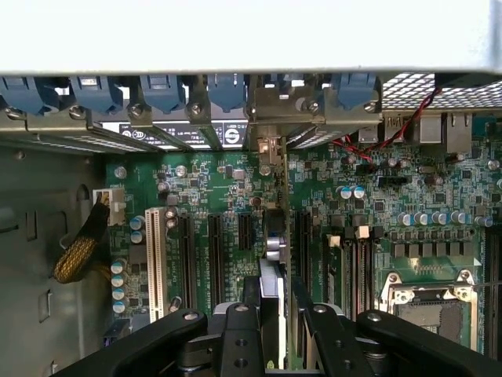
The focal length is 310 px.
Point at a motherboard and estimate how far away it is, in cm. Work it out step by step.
Pixel: (387, 235)
Opposite edges: (110, 243), (486, 243)
Span in pixels = 486 - 110 = 376 px
Physical span ≈ 27.6 cm
Depth = focal length * physical span / span in pixels = 310 * 27.6 / 376 = 22.8 cm
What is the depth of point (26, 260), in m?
0.143
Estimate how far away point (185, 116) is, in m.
0.107
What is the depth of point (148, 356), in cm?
8.3
